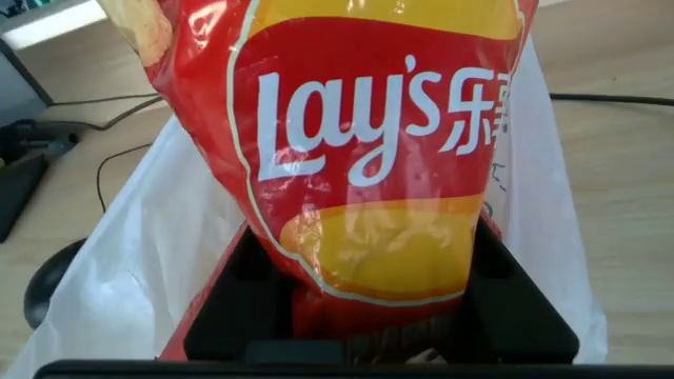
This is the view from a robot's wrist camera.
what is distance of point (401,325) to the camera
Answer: 7.4 cm
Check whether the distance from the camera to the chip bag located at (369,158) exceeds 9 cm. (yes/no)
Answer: no
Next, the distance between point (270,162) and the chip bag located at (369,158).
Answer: 1.9 cm
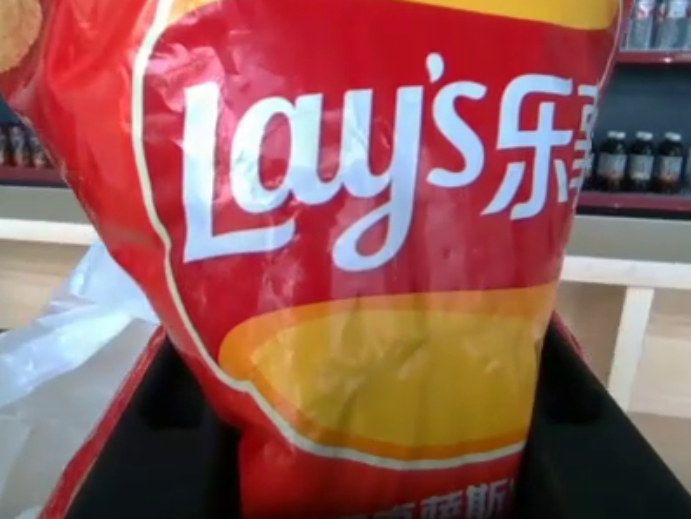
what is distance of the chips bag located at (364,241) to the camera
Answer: 6.5 cm
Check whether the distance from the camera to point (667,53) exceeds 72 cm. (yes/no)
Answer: yes
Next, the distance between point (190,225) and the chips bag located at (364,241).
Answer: 2.0 cm
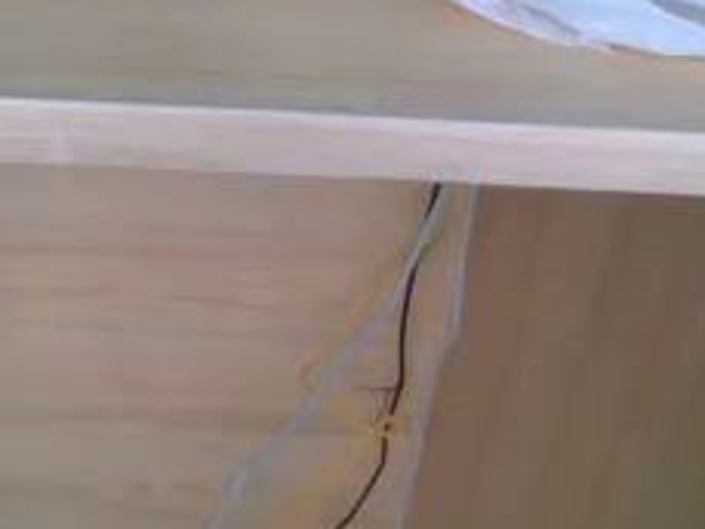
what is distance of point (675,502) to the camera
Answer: 43.0 cm
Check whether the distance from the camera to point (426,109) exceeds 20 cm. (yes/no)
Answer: yes
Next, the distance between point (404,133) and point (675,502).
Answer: 26.5 cm
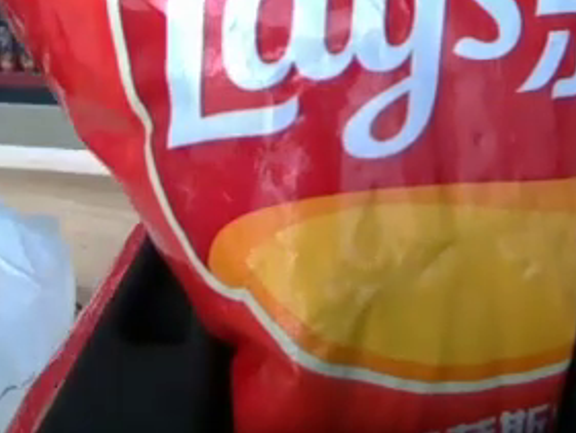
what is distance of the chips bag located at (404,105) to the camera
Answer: 6.4 cm
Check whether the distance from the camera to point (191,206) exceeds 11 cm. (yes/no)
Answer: no
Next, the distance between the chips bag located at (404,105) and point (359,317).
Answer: 2.2 cm
